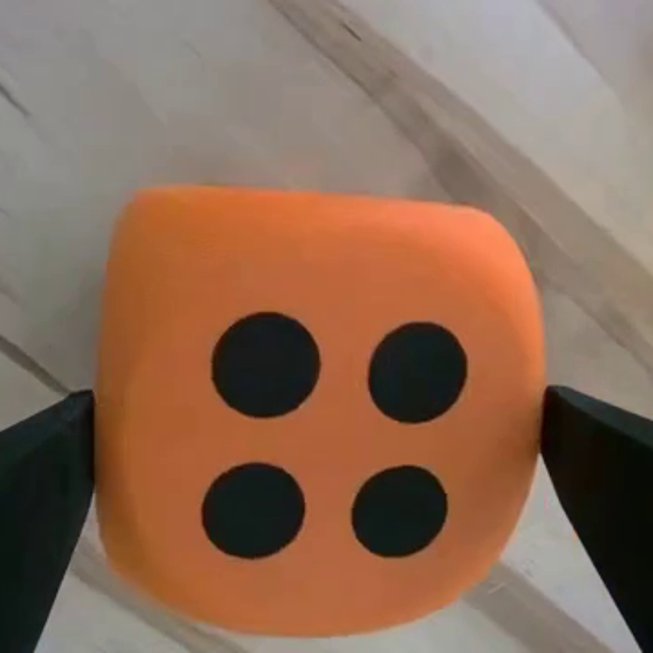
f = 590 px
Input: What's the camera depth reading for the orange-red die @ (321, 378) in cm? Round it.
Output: 10 centimetres
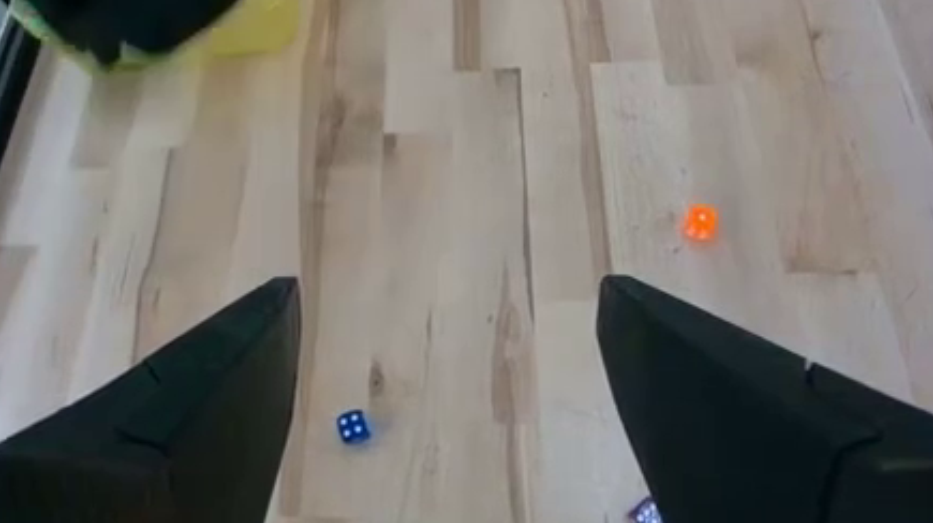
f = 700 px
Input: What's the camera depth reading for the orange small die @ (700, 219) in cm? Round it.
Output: 37 centimetres
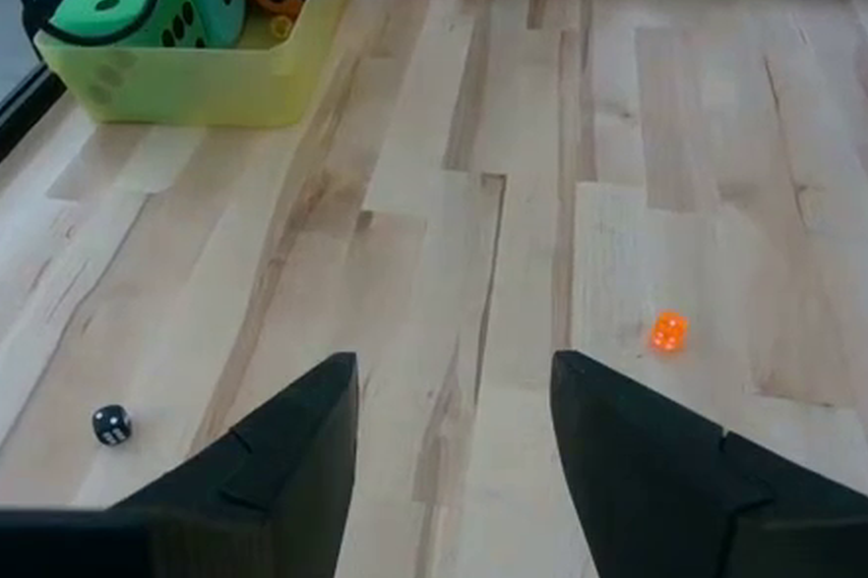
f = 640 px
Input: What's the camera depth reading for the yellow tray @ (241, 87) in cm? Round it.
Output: 44 centimetres
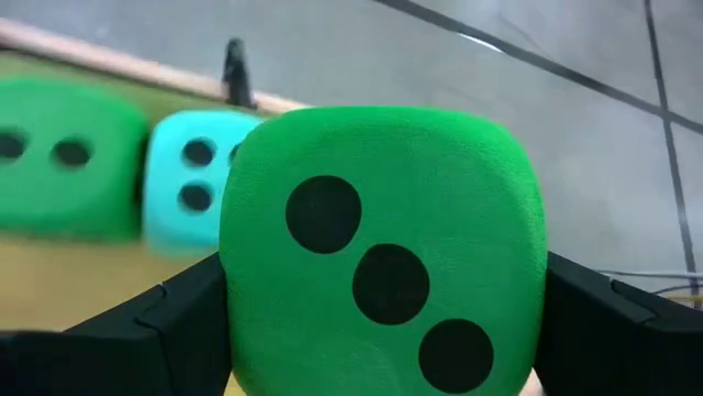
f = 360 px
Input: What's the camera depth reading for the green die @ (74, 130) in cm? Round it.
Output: 18 centimetres
